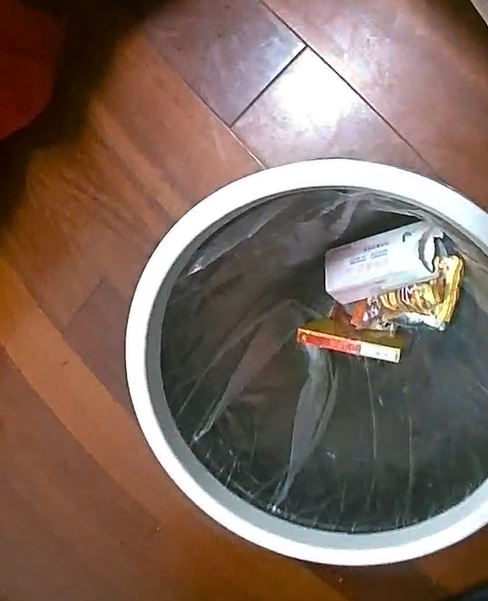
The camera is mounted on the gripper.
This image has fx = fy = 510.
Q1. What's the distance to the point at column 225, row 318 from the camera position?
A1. 0.389 m

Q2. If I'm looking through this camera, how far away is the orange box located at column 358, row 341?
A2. 0.468 m

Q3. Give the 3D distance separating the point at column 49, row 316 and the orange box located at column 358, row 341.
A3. 0.442 m

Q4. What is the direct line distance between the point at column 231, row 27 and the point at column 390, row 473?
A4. 0.472 m

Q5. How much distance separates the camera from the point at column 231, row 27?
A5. 0.508 m

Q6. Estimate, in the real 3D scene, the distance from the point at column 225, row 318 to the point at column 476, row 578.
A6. 0.540 m

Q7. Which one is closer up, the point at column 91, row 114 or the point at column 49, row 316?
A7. The point at column 91, row 114

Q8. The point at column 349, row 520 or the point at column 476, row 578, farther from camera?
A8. The point at column 476, row 578

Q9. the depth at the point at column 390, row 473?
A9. 0.361 m

